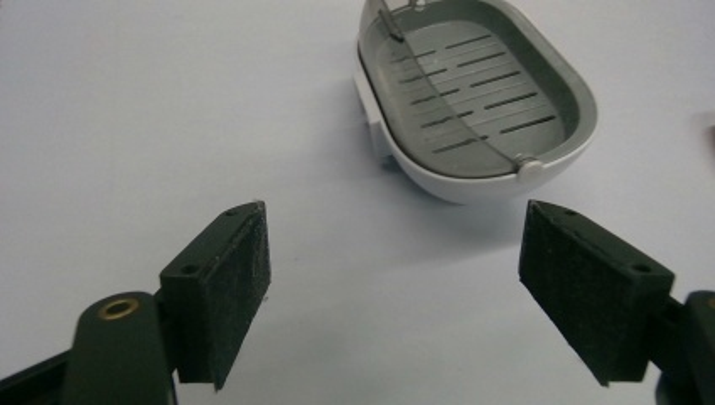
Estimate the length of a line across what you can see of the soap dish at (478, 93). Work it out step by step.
Actual size ≈ 9.7 cm
Edge pixels: (361, 102), (596, 102)
Apparent size = 596 - 361 = 235 px
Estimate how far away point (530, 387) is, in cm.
13.3
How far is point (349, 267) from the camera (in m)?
0.154
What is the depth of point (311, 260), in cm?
15.4
